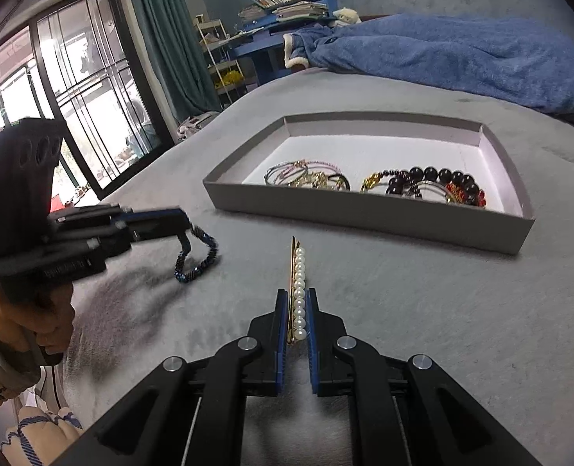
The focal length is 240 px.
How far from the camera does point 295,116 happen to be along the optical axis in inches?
13.20

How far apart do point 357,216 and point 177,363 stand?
14.9cm

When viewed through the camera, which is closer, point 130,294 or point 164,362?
point 164,362

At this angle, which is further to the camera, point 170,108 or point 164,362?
point 170,108

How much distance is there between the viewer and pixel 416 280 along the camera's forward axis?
13.6cm

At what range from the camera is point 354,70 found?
0.79 metres

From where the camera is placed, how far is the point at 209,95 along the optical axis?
1852 millimetres

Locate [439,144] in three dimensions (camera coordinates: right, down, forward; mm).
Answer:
(193, -115, 246)

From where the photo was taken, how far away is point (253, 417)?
98mm

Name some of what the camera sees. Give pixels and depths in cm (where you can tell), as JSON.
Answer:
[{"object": "grey box", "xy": [379, 217], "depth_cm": 16.3}, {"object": "blue beaded bracelet", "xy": [198, 256]}, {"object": "pearl hairpin", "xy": [298, 284], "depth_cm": 12.8}, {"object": "bed", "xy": [454, 315], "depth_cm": 11.0}]

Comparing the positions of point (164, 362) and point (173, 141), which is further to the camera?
point (173, 141)

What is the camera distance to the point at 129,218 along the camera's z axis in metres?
0.14

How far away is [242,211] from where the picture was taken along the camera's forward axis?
235mm

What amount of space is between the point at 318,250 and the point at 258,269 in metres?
0.05

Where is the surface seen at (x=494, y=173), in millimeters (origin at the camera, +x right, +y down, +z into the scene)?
(219, -66, 179)

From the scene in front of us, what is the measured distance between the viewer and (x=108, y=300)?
191 mm

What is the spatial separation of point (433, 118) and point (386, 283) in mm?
239

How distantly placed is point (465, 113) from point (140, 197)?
0.62 m
